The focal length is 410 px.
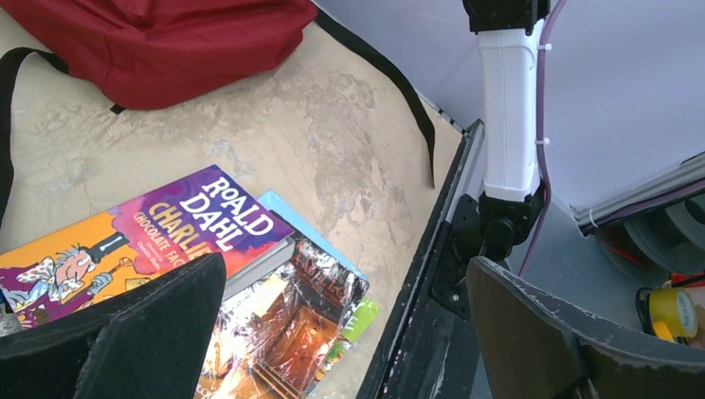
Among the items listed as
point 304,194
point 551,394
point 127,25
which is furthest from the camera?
point 304,194

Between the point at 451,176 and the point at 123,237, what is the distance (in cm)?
49.0

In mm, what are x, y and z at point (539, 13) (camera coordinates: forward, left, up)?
(398, -187, 186)

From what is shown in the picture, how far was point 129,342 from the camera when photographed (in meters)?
0.089

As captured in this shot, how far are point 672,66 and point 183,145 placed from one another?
27.20 inches

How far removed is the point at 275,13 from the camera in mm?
527

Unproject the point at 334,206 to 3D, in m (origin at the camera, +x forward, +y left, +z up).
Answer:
(0.529, 0.022, -0.009)

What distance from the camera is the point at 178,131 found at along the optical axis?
46.2 centimetres

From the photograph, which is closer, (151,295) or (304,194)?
(151,295)

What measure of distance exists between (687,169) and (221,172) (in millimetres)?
742

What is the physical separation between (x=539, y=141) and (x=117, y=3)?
1.515ft

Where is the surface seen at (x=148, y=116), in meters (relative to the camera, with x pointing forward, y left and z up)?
(0.451, 0.223, 0.091)

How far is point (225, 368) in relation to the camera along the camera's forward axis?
33.1 cm

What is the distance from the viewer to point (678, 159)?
67.7cm

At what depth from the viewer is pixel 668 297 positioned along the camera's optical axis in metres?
0.755

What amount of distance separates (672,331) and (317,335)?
73.4 cm

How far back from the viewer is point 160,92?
43.8cm

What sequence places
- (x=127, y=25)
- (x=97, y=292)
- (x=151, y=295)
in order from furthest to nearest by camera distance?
1. (x=127, y=25)
2. (x=97, y=292)
3. (x=151, y=295)

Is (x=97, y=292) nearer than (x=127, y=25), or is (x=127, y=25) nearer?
(x=97, y=292)

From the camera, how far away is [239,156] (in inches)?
19.21

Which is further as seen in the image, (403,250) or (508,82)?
(403,250)

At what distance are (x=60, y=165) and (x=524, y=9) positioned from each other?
0.456 metres

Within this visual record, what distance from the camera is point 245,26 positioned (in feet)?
1.569
